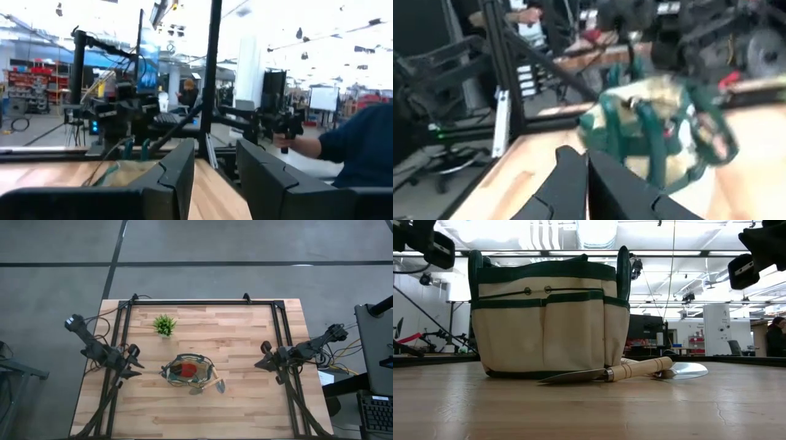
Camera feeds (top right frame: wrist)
To line the gripper up with the bag located at column 657, row 140, it needs to move 66 millimetres right.
Only counting the approach direction, the bag located at column 657, row 140 is forward of the fingertip plane by 164 millimetres.
